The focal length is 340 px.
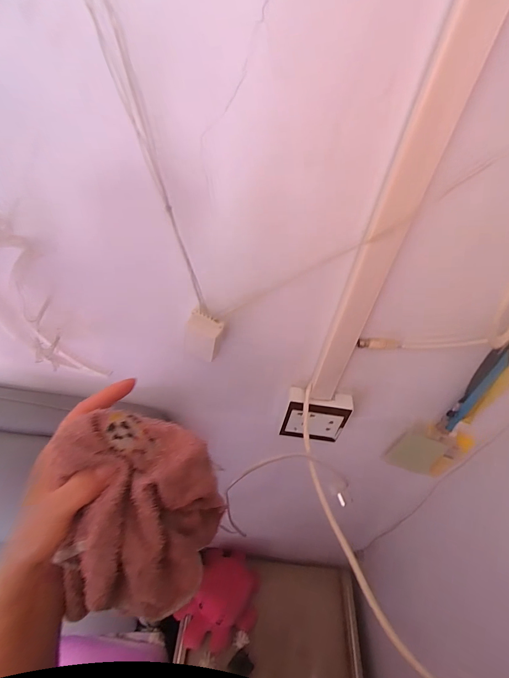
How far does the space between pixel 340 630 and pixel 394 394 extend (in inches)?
28.49

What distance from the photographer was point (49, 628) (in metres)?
0.291

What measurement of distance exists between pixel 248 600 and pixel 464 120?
3.264ft

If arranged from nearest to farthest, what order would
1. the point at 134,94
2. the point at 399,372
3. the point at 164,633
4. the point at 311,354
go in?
the point at 134,94, the point at 311,354, the point at 399,372, the point at 164,633

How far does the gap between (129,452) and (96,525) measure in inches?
2.01

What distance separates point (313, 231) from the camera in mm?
317

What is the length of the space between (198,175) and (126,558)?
29.9cm

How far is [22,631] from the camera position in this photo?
0.272m

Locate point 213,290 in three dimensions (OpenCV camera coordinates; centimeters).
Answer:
(-4.3, -5.1, 35.4)

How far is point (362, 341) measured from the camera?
1.245 feet

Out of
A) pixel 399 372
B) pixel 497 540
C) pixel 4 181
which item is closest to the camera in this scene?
pixel 4 181

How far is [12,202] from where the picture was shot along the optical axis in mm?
291

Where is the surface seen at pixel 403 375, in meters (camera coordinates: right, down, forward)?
(0.216, 0.053, 0.491)

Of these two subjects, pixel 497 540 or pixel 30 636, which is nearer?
pixel 30 636

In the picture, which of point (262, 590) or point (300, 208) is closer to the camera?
point (300, 208)

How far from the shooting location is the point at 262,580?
89.4 cm

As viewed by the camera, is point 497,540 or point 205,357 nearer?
point 205,357

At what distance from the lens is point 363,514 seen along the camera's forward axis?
0.739 metres

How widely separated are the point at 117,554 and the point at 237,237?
0.909ft

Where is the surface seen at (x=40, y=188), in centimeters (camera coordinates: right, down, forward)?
(-18.7, -13.1, 29.4)

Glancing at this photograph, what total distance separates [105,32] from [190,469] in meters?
0.309

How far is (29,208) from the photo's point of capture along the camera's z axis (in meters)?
0.303

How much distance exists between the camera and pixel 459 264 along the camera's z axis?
32.7 centimetres
